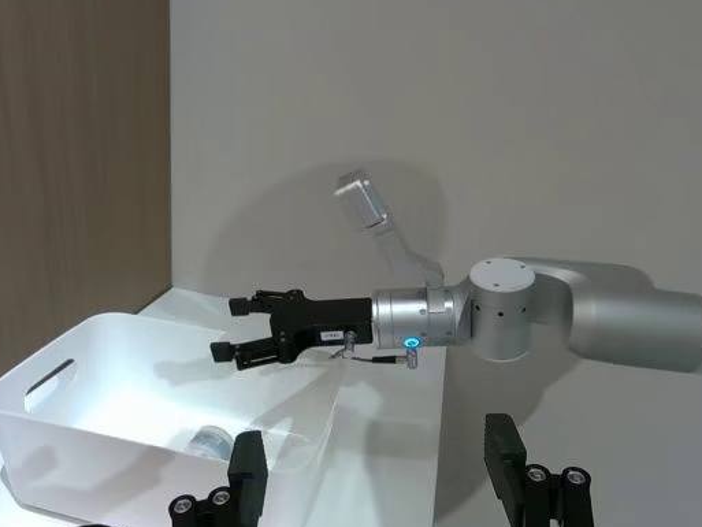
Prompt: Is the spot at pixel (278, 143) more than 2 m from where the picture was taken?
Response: no

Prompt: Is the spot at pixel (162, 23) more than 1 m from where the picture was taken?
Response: no

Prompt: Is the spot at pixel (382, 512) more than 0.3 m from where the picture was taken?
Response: yes

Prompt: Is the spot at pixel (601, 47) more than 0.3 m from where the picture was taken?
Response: yes

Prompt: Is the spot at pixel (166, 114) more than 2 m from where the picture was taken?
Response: no

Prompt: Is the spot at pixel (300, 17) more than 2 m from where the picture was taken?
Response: no

